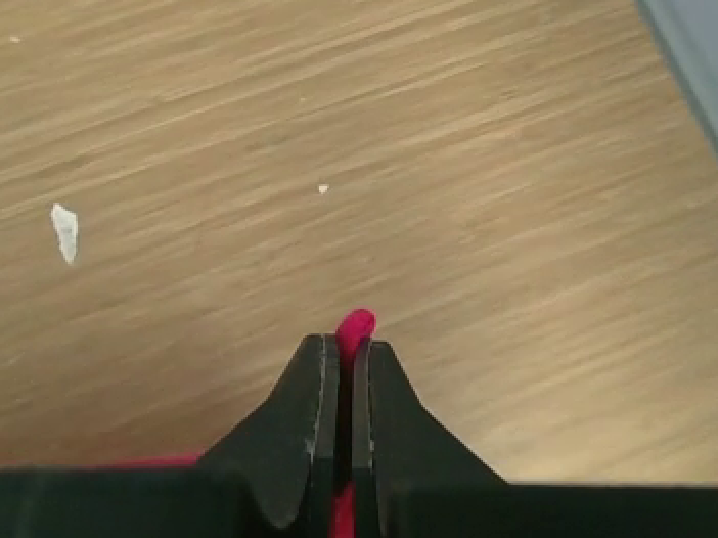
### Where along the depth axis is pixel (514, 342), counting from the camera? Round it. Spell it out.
thirty-six centimetres

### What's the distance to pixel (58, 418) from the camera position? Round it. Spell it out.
thirty-four centimetres

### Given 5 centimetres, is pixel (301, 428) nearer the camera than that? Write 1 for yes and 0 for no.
0

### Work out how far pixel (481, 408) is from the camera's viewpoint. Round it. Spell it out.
thirty-five centimetres

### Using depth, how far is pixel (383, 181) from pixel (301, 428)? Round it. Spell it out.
twenty-eight centimetres

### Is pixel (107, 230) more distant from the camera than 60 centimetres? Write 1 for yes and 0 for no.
0

